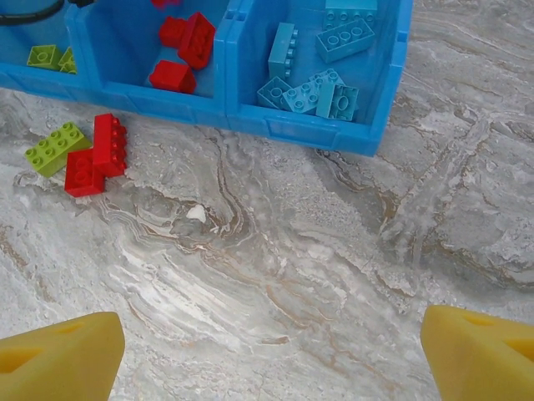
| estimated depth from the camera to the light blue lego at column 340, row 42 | 0.396m |
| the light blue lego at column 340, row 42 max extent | 0.071m |
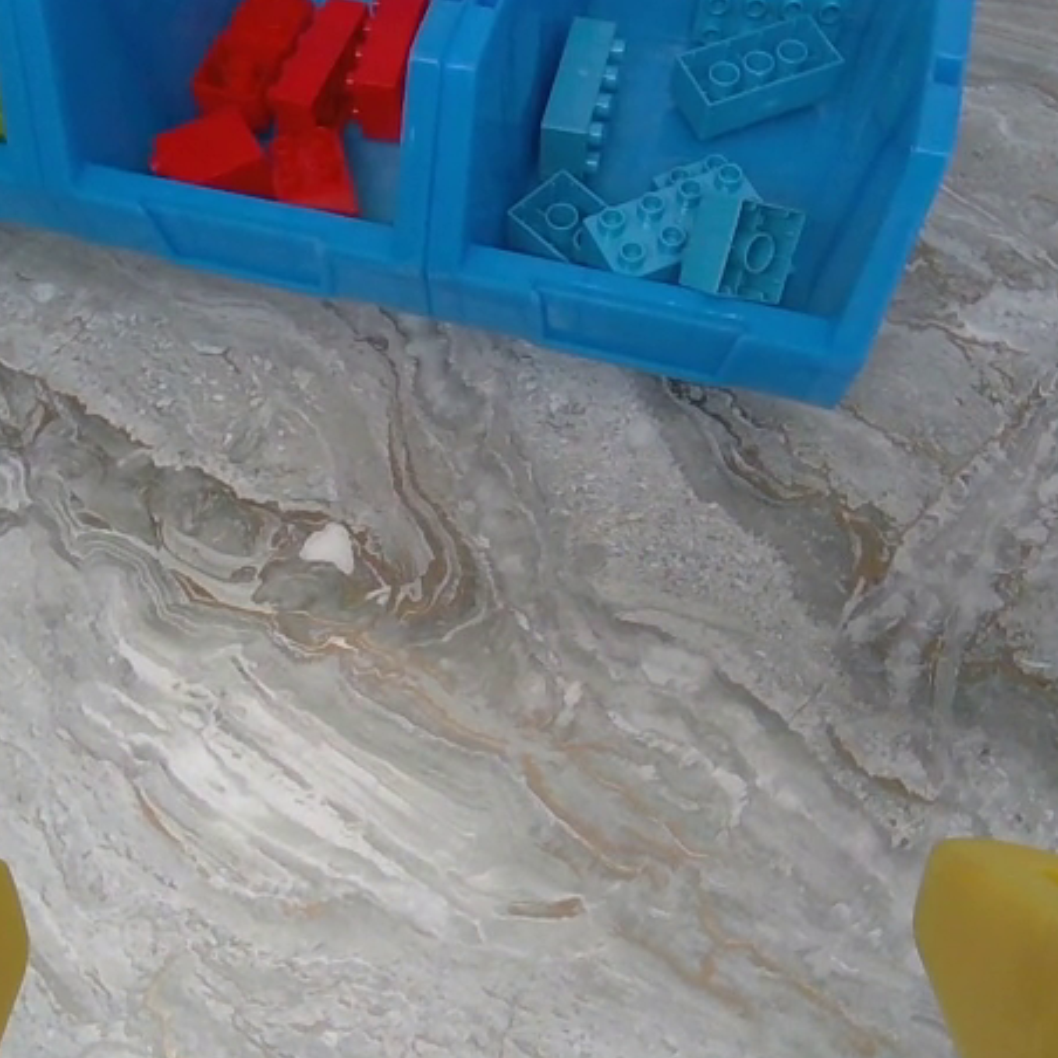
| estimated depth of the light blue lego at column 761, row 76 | 0.385m |
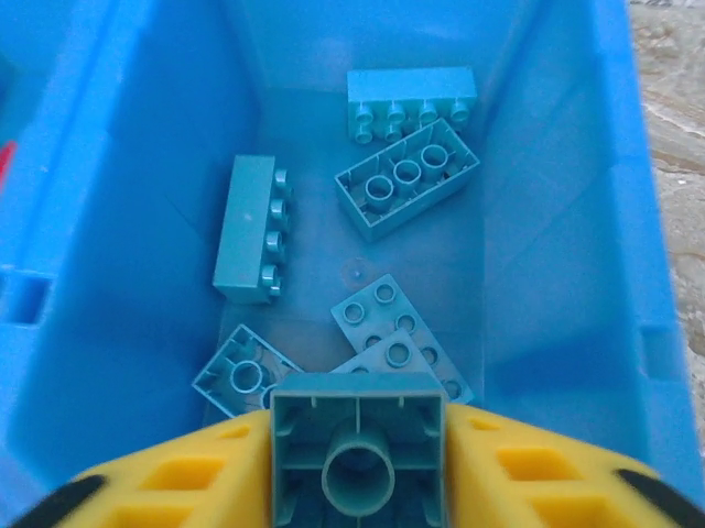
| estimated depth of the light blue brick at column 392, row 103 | 0.209m |
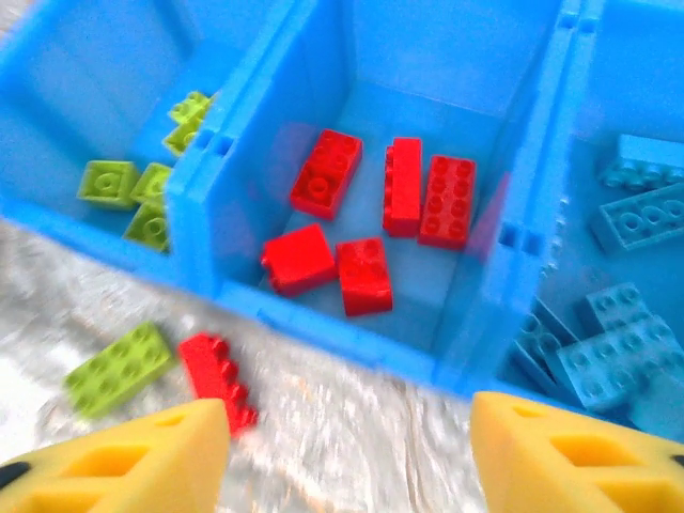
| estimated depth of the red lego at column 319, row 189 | 0.299m |
